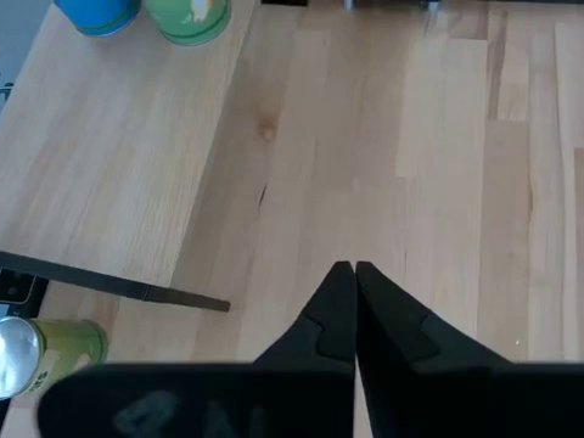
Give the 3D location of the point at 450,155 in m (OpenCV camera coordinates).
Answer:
(0.178, -0.071, 0.428)

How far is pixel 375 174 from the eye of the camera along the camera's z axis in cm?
43.5

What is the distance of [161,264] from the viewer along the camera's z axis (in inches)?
11.30

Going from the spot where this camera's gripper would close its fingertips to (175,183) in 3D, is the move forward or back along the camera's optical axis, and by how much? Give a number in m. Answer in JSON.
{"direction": "forward", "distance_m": 0.195}

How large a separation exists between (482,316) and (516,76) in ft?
0.923

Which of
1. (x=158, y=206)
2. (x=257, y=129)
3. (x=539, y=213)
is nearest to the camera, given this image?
(x=158, y=206)

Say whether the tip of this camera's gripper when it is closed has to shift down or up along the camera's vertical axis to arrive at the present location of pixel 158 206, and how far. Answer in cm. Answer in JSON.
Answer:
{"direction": "up", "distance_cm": 2.8}

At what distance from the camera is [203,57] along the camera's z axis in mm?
333

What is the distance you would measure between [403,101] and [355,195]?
5.07 inches

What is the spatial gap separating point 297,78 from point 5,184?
1.057ft

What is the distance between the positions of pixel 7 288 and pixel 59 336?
0.361 feet

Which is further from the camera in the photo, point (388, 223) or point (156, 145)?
point (388, 223)

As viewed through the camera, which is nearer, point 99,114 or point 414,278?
point 99,114

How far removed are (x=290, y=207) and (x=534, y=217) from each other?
0.260m

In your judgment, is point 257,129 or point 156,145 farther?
point 257,129

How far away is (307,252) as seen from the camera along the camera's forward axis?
42.4 cm

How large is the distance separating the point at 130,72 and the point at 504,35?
0.423 m

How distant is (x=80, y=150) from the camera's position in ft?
1.071

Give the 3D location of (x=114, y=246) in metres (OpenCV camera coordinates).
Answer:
(-0.132, 0.020, 0.298)

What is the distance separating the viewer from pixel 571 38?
1.454 ft

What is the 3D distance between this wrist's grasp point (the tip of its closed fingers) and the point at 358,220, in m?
0.321

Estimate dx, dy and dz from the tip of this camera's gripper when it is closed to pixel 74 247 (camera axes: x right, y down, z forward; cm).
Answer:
(-18.0, 0.4, 19.4)

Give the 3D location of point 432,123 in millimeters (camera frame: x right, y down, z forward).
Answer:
(162, -110, 441)

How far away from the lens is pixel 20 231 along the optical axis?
0.314 metres

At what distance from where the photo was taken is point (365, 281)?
3.52 inches

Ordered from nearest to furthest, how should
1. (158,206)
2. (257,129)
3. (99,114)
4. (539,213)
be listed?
(158,206)
(99,114)
(539,213)
(257,129)

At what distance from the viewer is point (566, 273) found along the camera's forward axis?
1.237 ft
